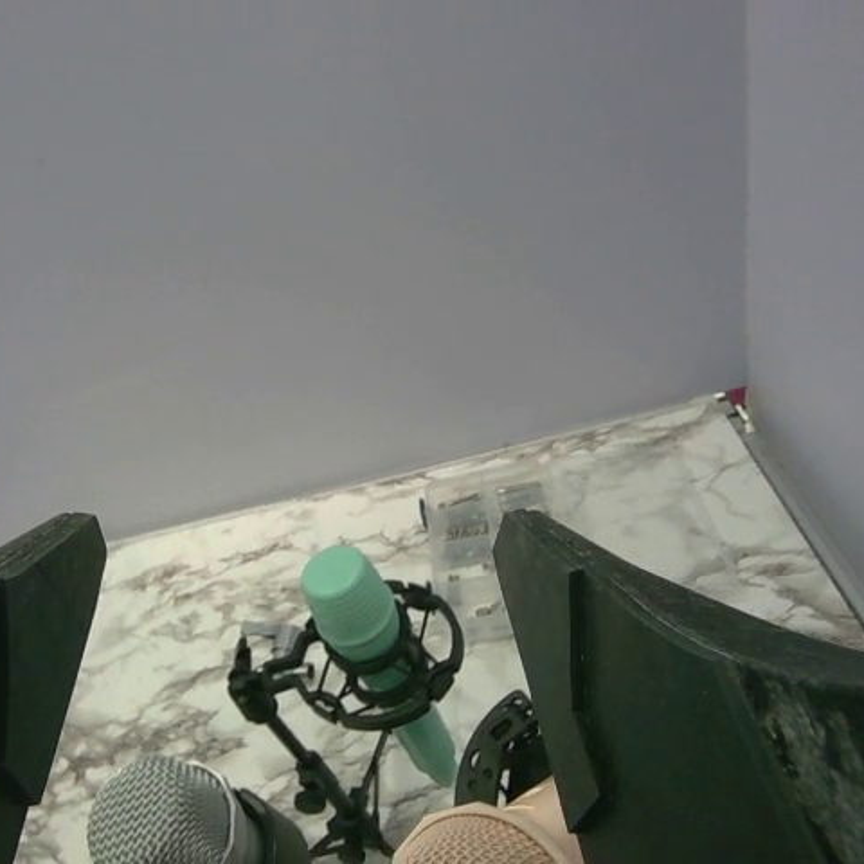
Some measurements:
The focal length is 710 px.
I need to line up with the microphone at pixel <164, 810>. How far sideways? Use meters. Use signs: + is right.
-0.048
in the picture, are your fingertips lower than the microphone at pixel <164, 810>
no
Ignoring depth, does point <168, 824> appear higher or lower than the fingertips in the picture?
lower
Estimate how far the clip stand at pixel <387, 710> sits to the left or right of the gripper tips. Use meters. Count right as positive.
0.040
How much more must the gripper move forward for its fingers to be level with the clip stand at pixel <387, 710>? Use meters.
0.053
